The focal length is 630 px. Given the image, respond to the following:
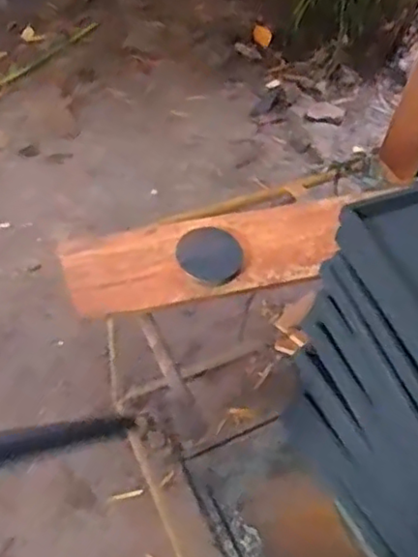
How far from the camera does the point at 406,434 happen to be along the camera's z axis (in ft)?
2.086

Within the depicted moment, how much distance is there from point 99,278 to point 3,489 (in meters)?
0.830

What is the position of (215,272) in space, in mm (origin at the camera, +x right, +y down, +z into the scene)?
(10, -11, 993)

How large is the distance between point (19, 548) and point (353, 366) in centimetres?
115.1

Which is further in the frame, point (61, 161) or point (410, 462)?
point (61, 161)

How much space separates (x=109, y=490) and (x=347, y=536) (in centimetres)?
91.1

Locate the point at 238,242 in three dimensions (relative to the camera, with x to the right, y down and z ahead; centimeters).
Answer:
(4.9, -6.2, 105.2)

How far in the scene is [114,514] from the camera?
153.5cm

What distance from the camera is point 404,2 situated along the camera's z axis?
8.244 feet

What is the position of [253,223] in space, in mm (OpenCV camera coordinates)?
(78, -96, 1094)

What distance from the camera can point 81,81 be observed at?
2.749 m

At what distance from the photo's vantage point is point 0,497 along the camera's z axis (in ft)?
5.061

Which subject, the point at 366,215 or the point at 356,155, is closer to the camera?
the point at 366,215

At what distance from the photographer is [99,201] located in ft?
7.446

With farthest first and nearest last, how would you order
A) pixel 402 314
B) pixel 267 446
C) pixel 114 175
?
1. pixel 114 175
2. pixel 267 446
3. pixel 402 314

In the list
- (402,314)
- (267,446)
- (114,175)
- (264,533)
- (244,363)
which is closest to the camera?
(402,314)

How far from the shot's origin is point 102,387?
182.6 cm

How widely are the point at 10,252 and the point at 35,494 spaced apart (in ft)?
2.666

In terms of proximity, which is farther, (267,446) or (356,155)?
(356,155)

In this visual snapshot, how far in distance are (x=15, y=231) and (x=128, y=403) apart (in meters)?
0.763

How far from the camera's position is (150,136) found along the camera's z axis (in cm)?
251.0

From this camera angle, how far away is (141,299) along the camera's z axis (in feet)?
3.449

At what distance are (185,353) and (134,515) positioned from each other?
0.501 m
